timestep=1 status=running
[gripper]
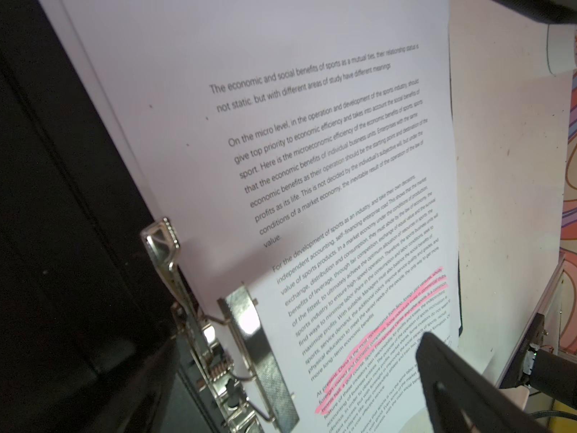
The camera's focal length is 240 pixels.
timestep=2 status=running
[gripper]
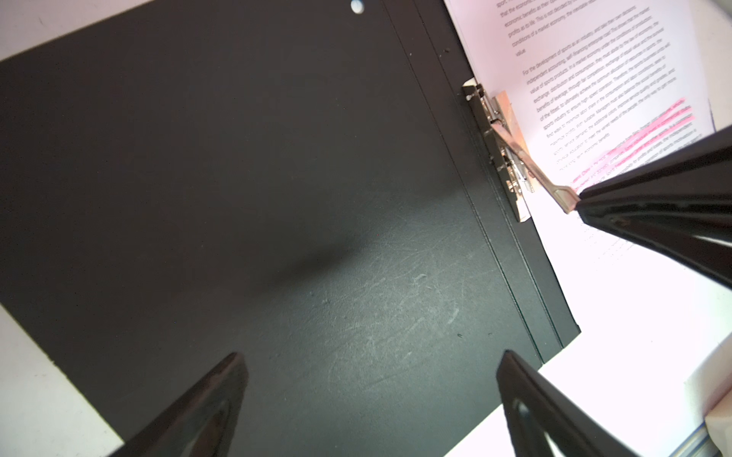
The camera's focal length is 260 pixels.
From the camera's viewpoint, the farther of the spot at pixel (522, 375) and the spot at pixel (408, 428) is the spot at pixel (408, 428).
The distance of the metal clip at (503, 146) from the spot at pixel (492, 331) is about 124 millimetres.
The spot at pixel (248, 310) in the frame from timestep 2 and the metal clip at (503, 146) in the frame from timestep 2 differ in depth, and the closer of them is the spot at pixel (248, 310) in the frame from timestep 2.
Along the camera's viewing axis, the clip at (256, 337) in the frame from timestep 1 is 90 millimetres out.
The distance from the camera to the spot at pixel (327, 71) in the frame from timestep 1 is 125 millimetres.
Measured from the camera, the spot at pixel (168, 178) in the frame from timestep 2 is 131 millimetres away.
